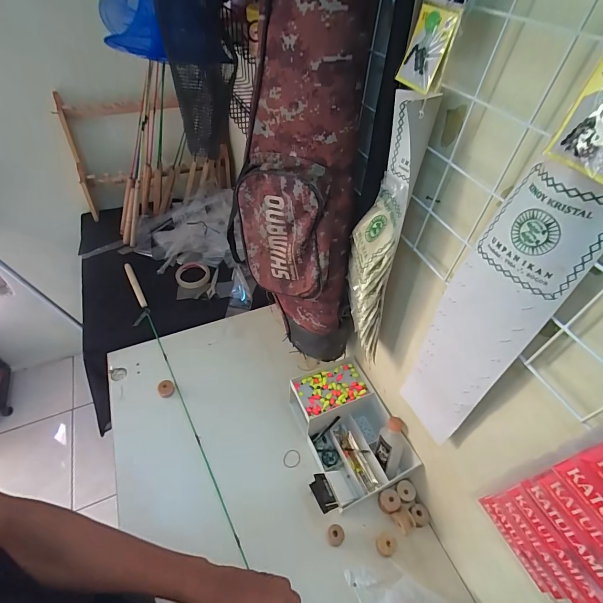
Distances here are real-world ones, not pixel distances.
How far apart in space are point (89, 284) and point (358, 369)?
0.737 meters

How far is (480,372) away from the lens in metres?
0.378

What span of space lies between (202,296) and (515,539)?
0.770 meters

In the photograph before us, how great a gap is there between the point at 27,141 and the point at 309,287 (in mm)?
993

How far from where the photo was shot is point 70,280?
1.159 meters

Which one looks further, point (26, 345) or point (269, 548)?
point (26, 345)

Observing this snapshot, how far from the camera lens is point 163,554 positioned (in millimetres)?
415

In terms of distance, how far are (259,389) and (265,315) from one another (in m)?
0.197

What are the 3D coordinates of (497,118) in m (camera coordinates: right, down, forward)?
(0.179, -0.169, 0.315)

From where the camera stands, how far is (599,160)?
0.212 metres

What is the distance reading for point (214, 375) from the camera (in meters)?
0.780

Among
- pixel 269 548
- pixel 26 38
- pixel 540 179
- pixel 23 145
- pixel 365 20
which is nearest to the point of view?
pixel 540 179

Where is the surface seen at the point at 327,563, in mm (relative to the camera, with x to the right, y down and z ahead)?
(41, 424, 573)

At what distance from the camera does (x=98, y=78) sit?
961 millimetres

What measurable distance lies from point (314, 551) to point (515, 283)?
538mm

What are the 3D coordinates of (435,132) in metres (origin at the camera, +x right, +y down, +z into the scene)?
(0.142, -0.181, 0.364)

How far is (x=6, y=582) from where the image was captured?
28.3 cm

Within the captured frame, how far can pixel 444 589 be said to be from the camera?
21.88 inches

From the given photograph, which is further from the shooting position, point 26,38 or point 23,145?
point 23,145

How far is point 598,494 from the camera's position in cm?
28.1

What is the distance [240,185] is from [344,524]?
59.0cm

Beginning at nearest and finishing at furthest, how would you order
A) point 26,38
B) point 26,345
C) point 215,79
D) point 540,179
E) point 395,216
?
1. point 540,179
2. point 395,216
3. point 215,79
4. point 26,38
5. point 26,345

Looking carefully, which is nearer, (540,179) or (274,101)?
(540,179)
